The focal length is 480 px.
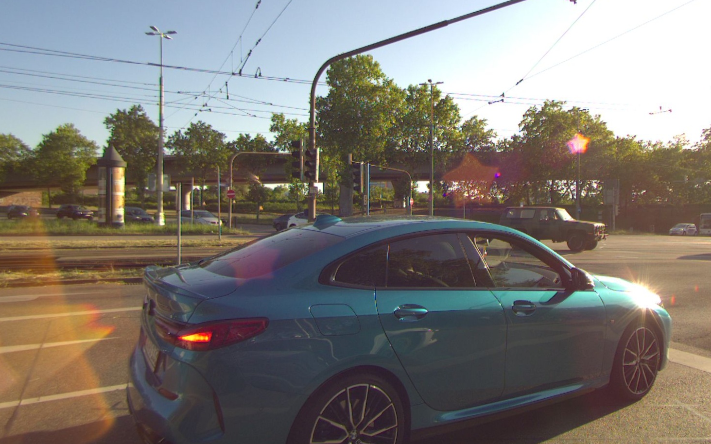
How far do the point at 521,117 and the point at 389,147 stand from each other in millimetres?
28652

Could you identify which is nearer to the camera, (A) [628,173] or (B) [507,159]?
(A) [628,173]

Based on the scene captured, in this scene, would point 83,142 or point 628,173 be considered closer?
point 628,173

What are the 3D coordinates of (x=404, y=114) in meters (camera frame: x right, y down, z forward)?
(5.70, -11.78, 54.18)

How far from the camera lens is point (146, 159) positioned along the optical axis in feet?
257

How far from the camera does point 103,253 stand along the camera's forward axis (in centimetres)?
1553

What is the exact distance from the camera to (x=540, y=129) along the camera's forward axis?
67.1m

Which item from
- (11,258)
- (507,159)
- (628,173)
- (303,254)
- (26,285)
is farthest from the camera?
(507,159)

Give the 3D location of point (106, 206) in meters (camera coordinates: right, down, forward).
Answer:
(-15.74, -0.94, 31.49)

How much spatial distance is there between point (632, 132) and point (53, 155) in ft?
285

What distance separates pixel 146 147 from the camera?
73997 mm

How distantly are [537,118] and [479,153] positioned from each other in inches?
422

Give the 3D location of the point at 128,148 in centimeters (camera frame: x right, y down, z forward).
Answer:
(-3431, -1066, 7483)

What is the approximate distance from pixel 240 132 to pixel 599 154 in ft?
156

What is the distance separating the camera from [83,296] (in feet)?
27.0

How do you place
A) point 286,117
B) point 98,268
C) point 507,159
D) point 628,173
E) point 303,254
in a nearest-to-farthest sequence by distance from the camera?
1. point 303,254
2. point 98,268
3. point 286,117
4. point 628,173
5. point 507,159

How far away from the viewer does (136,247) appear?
1840 centimetres

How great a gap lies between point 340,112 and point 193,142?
112 ft

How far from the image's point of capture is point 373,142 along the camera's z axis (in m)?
58.5

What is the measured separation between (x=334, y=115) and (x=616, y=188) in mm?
42167

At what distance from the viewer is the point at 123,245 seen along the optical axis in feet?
65.8

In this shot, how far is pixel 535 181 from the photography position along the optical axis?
66.3m
